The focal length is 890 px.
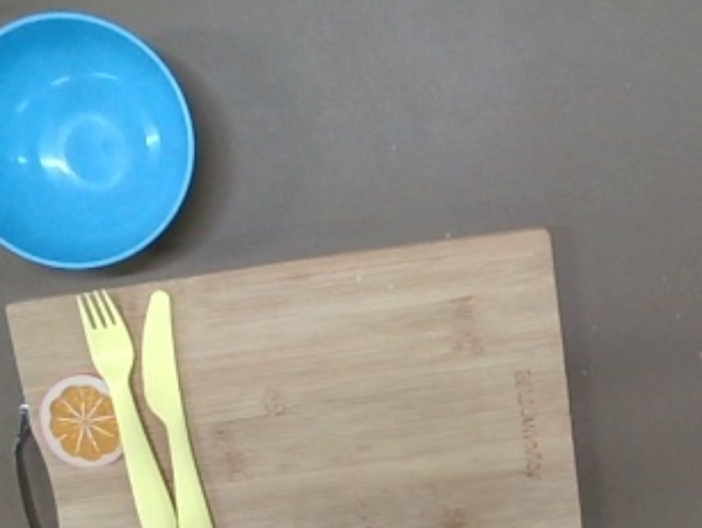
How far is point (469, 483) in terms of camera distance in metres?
0.536

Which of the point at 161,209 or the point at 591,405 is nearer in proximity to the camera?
the point at 161,209

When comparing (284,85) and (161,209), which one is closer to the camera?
(161,209)

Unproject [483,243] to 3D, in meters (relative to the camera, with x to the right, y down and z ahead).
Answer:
(0.079, -0.011, 0.526)

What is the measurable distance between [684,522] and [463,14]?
345mm

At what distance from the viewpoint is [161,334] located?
0.537 m

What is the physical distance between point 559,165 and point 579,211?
3.0 centimetres

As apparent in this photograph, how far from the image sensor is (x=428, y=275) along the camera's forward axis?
528 mm

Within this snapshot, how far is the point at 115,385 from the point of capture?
535mm

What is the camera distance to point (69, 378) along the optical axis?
1.774 feet

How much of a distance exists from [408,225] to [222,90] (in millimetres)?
135

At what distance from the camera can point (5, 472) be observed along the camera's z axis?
0.562 meters

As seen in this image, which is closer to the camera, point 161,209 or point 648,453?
point 161,209

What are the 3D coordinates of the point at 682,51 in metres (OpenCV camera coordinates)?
(0.197, -0.125, 0.529)

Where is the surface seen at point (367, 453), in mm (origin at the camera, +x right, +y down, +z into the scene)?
(10, 117, 537)

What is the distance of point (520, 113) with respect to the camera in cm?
53.5

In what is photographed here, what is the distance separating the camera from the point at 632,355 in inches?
21.27

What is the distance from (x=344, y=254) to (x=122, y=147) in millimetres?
142

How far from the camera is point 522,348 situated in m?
0.528

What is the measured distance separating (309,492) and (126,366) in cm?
13.4

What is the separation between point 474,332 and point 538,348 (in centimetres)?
4.0
